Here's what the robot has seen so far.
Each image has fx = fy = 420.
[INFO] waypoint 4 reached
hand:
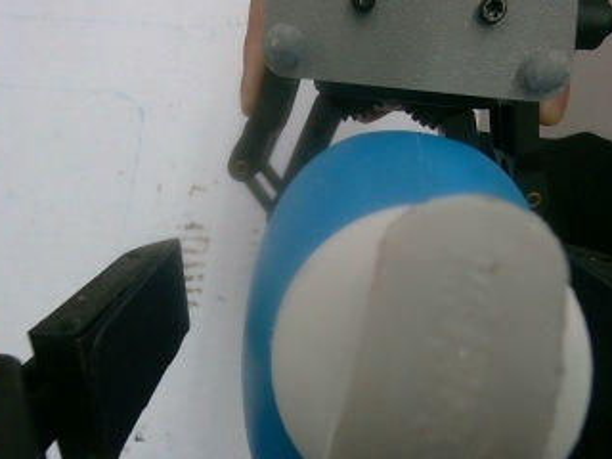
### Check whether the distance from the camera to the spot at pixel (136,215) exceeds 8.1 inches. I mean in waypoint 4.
Yes

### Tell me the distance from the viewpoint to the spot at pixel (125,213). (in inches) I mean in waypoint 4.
14.6 inches

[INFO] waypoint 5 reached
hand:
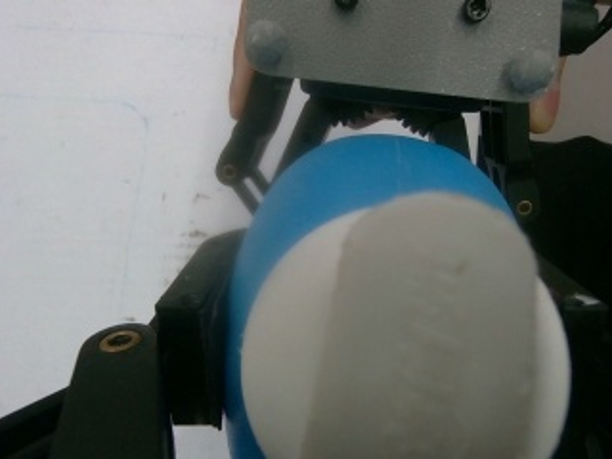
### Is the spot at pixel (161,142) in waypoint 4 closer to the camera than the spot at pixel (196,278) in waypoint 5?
No

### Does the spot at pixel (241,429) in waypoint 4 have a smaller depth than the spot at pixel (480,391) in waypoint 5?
No

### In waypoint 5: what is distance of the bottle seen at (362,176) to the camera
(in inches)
2.9 inches

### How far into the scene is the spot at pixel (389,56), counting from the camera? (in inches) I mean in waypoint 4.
4.0 inches

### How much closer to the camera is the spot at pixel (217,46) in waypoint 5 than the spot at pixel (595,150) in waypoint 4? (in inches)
3.1 inches

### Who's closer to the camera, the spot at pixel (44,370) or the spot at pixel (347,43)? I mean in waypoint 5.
The spot at pixel (347,43)

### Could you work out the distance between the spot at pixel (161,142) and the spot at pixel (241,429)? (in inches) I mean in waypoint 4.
10.1 inches

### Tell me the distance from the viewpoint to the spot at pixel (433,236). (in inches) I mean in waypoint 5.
2.3 inches

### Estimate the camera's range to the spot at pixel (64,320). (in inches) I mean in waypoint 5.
14.6 inches

